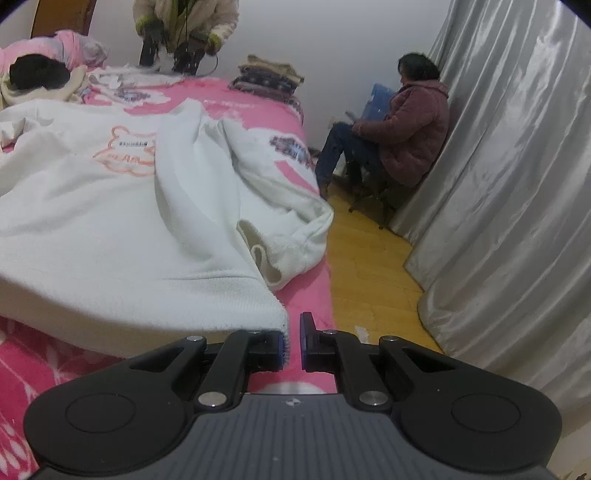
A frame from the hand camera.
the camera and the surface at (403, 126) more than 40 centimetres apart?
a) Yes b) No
a) Yes
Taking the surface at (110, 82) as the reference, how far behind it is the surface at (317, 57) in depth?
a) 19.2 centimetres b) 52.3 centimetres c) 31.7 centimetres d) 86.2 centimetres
d) 86.2 centimetres
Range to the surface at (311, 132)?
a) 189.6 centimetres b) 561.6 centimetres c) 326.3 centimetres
a) 189.6 centimetres
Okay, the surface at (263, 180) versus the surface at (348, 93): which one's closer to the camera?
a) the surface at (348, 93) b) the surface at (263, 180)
b) the surface at (263, 180)
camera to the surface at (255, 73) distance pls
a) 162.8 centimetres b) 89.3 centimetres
b) 89.3 centimetres
